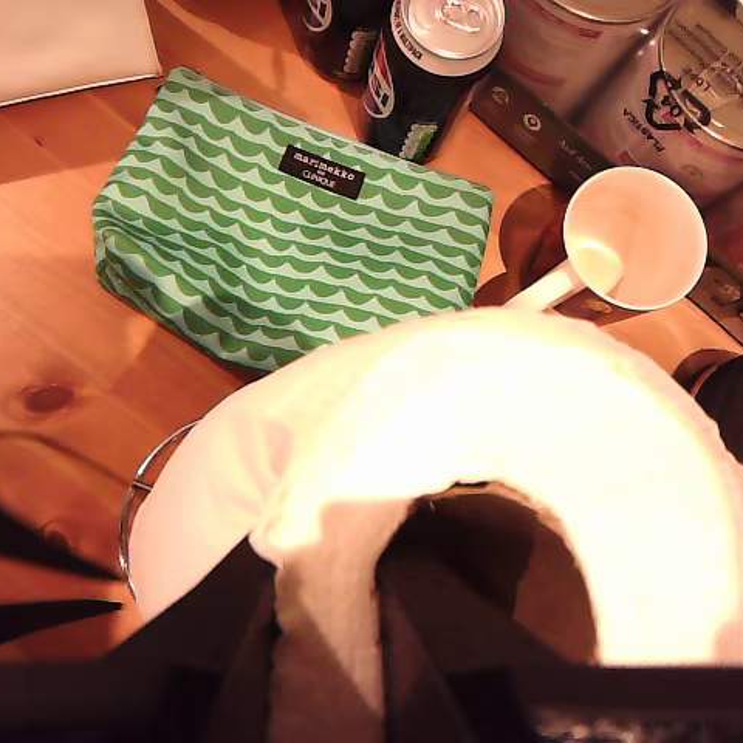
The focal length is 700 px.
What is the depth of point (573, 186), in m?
0.46
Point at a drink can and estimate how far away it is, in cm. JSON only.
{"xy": [438, 45], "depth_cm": 35.6}
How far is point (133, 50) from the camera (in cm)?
42.9
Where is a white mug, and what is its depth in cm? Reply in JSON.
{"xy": [635, 231], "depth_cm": 42.7}
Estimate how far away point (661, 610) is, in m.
0.11
